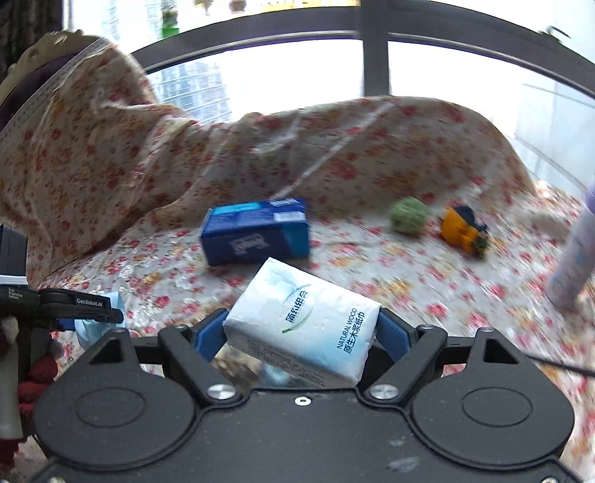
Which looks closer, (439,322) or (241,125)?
(439,322)

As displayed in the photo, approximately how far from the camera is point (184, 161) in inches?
20.23

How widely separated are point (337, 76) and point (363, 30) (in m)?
0.178

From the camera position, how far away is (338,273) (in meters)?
0.376

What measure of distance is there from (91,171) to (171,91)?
0.385 metres

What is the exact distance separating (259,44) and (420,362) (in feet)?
2.627

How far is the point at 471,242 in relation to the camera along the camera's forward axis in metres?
0.361

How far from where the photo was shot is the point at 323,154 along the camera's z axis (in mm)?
480

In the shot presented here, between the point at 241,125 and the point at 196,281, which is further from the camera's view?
the point at 241,125

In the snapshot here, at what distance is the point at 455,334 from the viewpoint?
0.270 m

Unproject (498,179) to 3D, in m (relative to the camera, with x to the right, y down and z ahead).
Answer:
(0.388, -0.130, 0.449)

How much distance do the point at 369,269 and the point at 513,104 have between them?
0.804 meters

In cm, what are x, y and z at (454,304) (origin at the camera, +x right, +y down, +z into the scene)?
(18.7, 7.6, 30.7)

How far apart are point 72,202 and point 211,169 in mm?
362

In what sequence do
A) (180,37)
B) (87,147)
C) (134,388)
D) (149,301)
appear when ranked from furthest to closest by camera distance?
(180,37) → (87,147) → (149,301) → (134,388)

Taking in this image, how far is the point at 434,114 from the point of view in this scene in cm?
44.6

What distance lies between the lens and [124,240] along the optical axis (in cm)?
47.7

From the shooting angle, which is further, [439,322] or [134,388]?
[439,322]

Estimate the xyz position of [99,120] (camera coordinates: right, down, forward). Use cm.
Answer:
(-43.4, -26.2, 42.7)

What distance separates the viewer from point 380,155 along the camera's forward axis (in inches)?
18.33

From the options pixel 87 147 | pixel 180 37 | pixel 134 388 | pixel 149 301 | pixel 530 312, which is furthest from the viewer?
pixel 180 37

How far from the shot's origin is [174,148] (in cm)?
50.8

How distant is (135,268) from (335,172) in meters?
0.391
